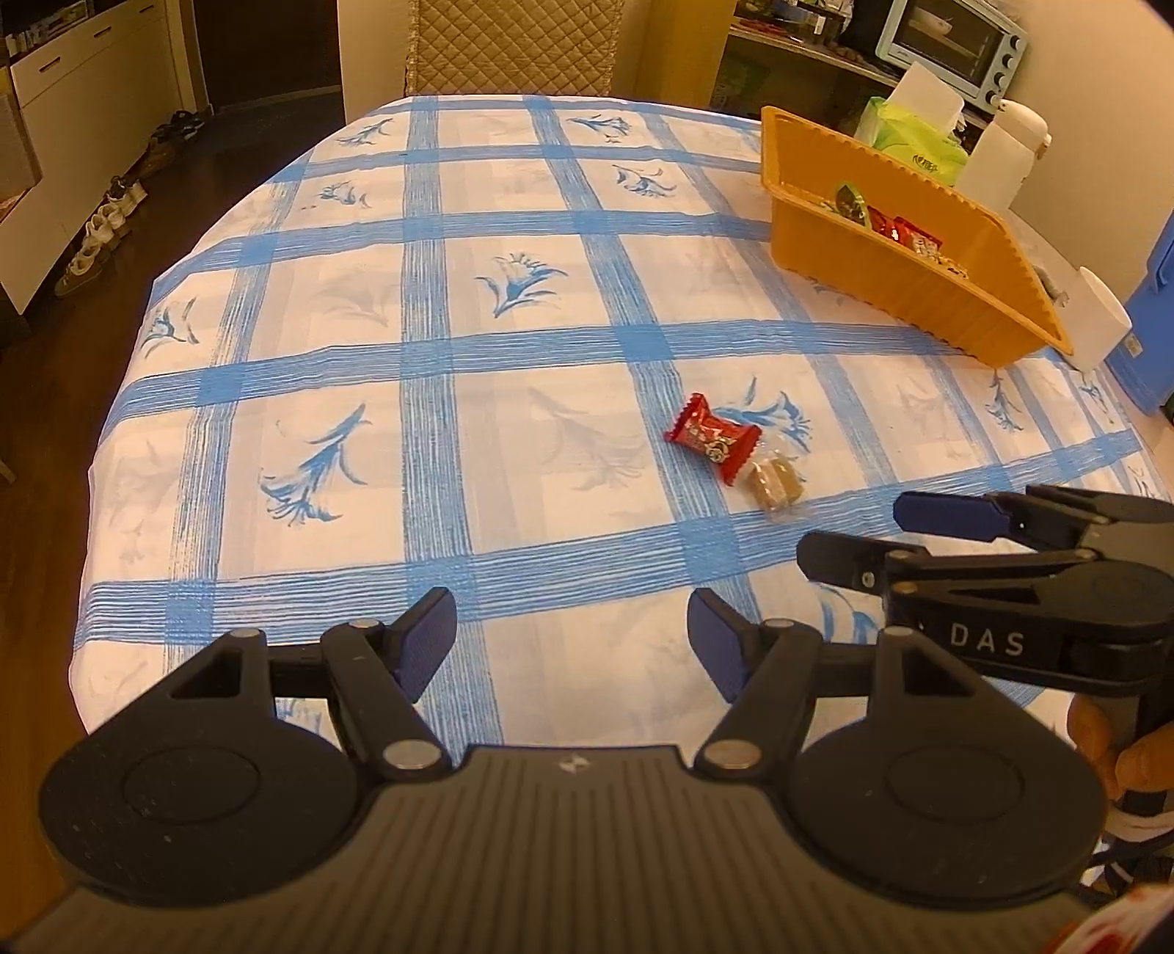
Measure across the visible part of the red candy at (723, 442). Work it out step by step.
Physical size ≈ 3.7 cm
Edge pixels: (680, 413), (747, 459)
Size in the image = √((747 − 680)² + (459 − 413)²) = 81 px
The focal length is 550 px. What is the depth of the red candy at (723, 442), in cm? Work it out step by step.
Distance from the camera = focal length × physical size ÷ size in the image = 550 × 3.7 ÷ 81 = 25.1 cm
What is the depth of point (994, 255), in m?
0.376
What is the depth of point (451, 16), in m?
0.773
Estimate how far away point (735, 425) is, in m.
0.242
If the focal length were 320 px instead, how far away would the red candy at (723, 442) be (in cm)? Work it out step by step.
Distance from the camera = focal length × physical size ÷ size in the image = 320 × 3.7 ÷ 81 = 14.6 cm
